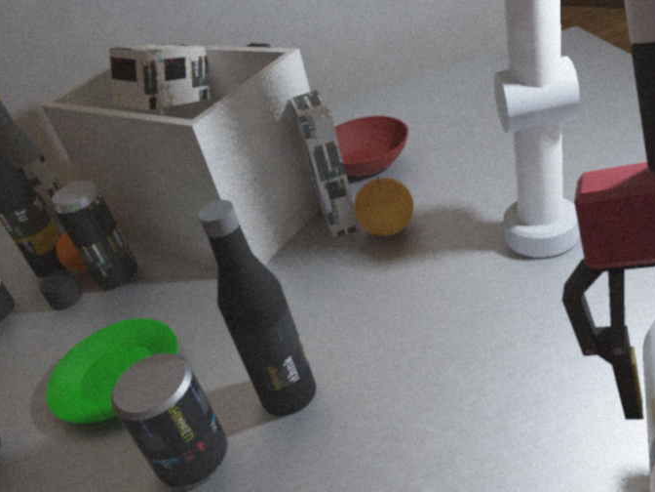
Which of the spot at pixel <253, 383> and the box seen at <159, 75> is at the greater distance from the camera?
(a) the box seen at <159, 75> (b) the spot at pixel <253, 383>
(a) the box seen at <159, 75>
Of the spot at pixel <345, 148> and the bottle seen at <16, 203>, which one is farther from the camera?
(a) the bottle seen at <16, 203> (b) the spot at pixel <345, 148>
(b) the spot at pixel <345, 148>
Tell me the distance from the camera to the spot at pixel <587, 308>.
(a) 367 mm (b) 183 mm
(a) 367 mm
